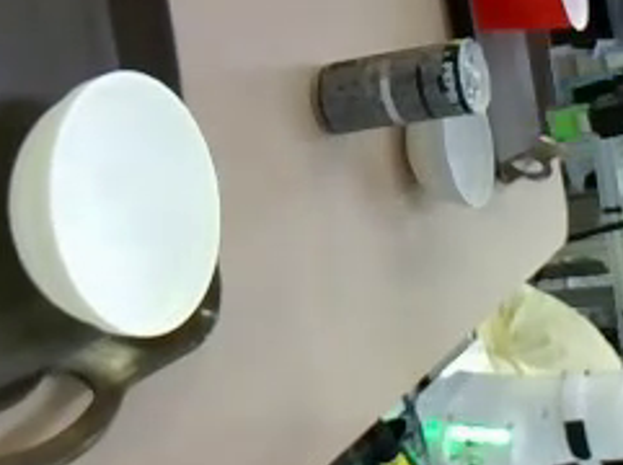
Operator: If a pan meant to centre the bowl located at [112, 197] went the wrong way, which edge of the view would the bowl located at [112, 197] drift toward, right or left?
Robot: left
Operator: Which side of the image centre is crowded by the can located at [427, 81], left or right?
Robot: right
